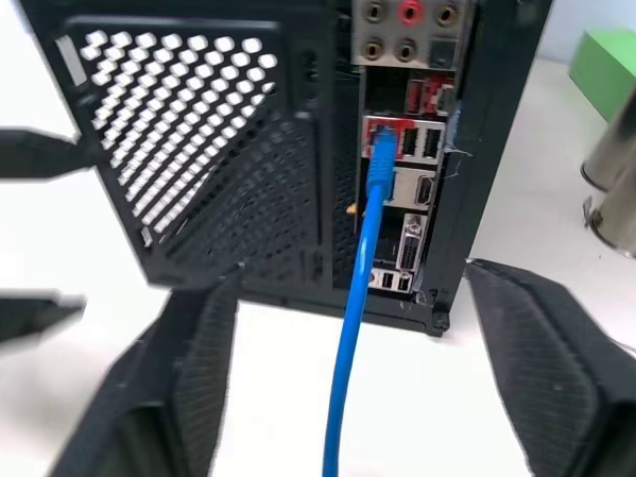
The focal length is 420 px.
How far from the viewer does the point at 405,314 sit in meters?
0.246

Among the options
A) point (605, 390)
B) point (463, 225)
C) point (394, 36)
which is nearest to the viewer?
point (605, 390)

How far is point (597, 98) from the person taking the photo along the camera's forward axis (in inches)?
16.61

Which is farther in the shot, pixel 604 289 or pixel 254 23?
pixel 604 289

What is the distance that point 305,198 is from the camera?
20.3cm

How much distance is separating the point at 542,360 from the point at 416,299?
166 mm

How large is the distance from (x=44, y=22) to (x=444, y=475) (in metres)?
0.256

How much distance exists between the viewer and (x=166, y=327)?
0.234 ft

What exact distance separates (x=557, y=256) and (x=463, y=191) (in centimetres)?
15.0

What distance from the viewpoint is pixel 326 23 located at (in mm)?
146

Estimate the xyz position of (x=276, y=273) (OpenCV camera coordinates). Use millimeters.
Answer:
(-24, 20, 244)

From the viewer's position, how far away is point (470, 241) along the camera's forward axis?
0.655 feet

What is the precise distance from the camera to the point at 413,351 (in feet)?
0.788

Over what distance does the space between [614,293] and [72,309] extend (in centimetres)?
29.7

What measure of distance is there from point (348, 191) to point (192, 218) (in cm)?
8.8

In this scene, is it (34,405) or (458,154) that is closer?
(458,154)

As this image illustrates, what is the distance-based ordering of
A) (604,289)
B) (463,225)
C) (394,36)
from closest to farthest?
(394,36) → (463,225) → (604,289)

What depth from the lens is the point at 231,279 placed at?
97mm

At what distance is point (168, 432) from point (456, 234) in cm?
16.5

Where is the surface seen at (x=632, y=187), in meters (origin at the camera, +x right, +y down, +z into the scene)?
(0.205, -0.033, 0.273)

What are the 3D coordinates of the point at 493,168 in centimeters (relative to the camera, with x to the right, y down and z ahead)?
(7.1, -2.8, 17.0)

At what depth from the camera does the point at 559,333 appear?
6.8 centimetres

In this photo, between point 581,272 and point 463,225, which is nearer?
point 463,225
